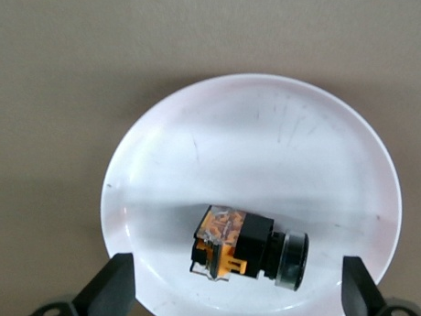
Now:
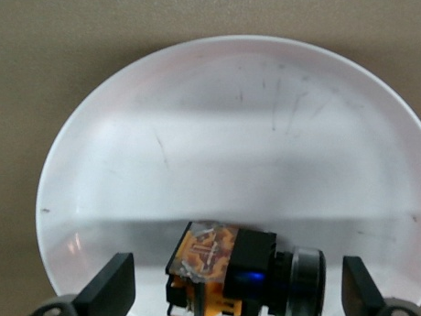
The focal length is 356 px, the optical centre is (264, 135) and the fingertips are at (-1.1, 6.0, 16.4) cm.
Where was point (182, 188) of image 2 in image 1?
[207, 179]
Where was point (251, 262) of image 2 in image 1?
[254, 236]
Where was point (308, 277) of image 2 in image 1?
[295, 250]
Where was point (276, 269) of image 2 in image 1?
[273, 242]
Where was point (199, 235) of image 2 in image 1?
[216, 215]
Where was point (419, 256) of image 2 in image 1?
[379, 246]
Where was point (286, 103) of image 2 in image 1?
[289, 124]
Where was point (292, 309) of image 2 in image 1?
[281, 273]
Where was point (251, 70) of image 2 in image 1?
[266, 97]
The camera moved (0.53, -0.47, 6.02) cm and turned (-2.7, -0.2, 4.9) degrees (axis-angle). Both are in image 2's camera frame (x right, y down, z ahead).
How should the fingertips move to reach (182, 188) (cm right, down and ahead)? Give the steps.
Same point in image 1: (207, 179)
Lens distortion: small
Without the rotation = (207, 179) rotated by (2.7, 0.2, -4.9) degrees = (212, 167)
Shift in x = 212 - 182 = 30 px
Pixels from centre = 212 - 264 = -52 px
Depth = (focal length * move right - pixels from centre * move ahead) / shift = (356 * 0.53 - (-52) * 6.02) / 30 = (188.68 - (-313.04)) / 30 = 501.72 / 30 = 16.7 cm
Right of the camera = (x - centre x) * depth / focal length = (182 - 264) * 16.7 / 356 = -3.8 cm
Down from the camera = (y - centre y) * depth / focal length = (188 - 135) * 16.7 / 356 = 2.5 cm
Offset = (right, down, depth) - fingertips = (-3.8, 2.5, 16.7) - (-1.1, 6.0, 16.4) = (-2.7, -3.5, 0.3) cm
Would closing now pinch that exact spot? no
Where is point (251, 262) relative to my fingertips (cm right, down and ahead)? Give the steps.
Same point in image 1: (254, 236)
Lens distortion: small
Without the rotation = (254, 236) rotated by (2.7, 0.2, -4.9) degrees = (263, 219)
Shift in y = 219 - 262 = -43 px
Pixels from centre = 219 - 135 = 84 px
Depth = (focal length * move down - pixels from centre * move ahead) / shift = (356 * (-0.47) - 84 * 6.02) / (-43) = (-167.32 - 505.68) / (-43) = -673 / (-43) = 15.7 cm
Right of the camera = (x - centre x) * depth / focal length = (251 - 264) * 15.7 / 356 = -0.6 cm
Down from the camera = (y - centre y) * depth / focal length = (262 - 135) * 15.7 / 356 = 5.6 cm
Offset = (right, down, depth) - fingertips = (-0.6, 5.6, 15.7) - (-1.1, 6.0, 16.4) = (0.5, -0.4, -0.7) cm
Would closing now pinch that exact spot? yes
